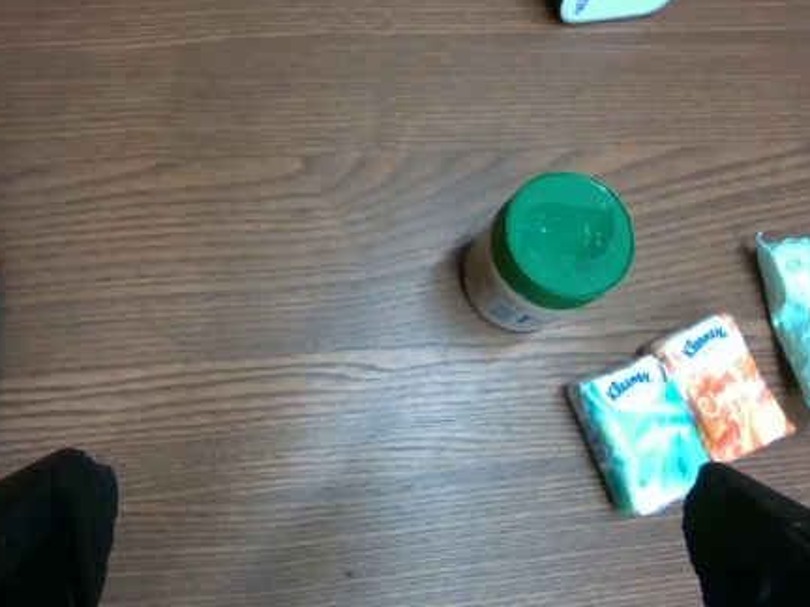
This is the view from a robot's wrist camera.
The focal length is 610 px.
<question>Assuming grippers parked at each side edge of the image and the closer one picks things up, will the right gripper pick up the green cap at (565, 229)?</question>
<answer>yes</answer>
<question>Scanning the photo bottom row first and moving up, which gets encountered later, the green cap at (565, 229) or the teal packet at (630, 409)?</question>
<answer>the green cap</answer>
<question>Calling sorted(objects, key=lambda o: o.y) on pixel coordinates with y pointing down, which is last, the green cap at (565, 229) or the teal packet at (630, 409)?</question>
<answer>the teal packet</answer>
